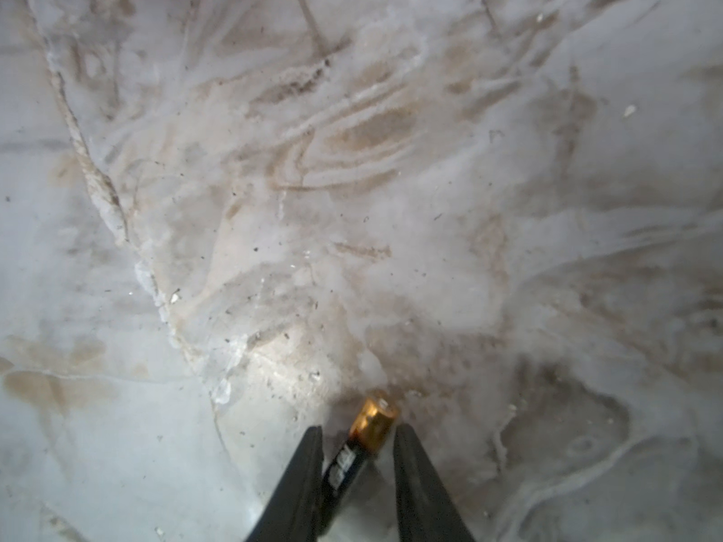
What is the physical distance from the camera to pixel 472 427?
0.095 meters

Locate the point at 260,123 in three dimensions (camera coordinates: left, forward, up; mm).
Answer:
(34, 103, 47)

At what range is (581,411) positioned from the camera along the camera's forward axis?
0.091m

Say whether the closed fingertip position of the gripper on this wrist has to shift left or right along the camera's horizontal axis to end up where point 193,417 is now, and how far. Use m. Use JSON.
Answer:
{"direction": "left", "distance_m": 0.058}

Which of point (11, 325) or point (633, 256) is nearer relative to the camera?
point (633, 256)

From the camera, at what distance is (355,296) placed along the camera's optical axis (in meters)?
0.100

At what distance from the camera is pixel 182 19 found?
10.7 cm

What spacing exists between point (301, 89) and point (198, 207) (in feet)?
0.171

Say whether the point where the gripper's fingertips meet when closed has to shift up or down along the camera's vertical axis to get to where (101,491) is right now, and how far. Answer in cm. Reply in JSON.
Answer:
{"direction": "down", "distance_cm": 2.8}

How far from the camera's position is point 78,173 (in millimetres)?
114

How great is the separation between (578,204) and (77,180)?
0.174 meters

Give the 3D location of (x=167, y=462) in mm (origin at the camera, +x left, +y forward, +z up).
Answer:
(70, 110, -65)

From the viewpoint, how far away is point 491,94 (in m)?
0.093

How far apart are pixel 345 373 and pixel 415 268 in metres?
0.040

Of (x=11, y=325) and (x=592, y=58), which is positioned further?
(x=11, y=325)

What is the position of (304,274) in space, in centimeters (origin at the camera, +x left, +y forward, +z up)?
(1.9, 10.2, -0.1)

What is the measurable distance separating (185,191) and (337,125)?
58 millimetres

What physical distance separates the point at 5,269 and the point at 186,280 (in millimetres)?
81

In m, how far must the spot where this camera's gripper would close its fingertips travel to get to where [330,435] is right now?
0.010

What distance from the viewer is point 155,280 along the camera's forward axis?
0.110 metres

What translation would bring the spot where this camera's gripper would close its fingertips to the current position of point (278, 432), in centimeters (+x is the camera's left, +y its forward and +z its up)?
(2.6, 0.9, -0.2)

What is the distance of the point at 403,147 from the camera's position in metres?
0.097

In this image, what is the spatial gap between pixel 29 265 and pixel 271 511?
5.27 inches

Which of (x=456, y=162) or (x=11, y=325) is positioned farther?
(x=11, y=325)

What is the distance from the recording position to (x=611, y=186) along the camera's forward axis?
0.089 meters
